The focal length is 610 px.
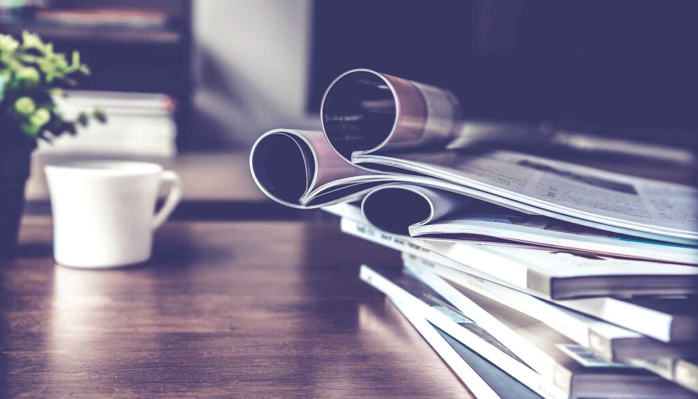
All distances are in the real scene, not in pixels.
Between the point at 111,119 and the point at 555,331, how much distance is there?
1430 millimetres

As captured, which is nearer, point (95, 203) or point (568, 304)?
point (568, 304)

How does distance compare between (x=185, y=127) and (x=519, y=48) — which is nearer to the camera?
(x=519, y=48)

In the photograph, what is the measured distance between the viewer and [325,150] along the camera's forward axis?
41 cm

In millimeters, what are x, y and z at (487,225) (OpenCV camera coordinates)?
(83, 16, 367)

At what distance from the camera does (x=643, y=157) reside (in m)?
1.47

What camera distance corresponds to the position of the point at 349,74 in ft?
1.31

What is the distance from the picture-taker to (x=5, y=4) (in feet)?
5.47

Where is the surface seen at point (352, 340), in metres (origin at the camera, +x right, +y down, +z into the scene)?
(0.00, 0.09, 0.40)

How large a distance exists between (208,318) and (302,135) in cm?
15

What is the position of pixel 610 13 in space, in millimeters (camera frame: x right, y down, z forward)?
(603, -428, 1410)

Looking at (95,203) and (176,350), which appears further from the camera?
(95,203)

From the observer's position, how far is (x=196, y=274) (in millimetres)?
564

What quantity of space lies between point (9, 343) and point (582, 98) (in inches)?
55.7

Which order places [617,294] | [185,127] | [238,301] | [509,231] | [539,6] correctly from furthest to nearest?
[185,127] > [539,6] > [238,301] > [509,231] > [617,294]

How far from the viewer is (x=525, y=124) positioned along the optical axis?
5.24 feet

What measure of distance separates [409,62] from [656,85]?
0.57 meters

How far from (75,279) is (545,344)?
0.40m

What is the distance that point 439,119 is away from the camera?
19.6 inches

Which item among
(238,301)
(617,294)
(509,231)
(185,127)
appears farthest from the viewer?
(185,127)

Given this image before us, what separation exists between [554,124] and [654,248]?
1.29m

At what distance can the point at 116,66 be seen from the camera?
1797 millimetres

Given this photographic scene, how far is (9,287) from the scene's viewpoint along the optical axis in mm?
502
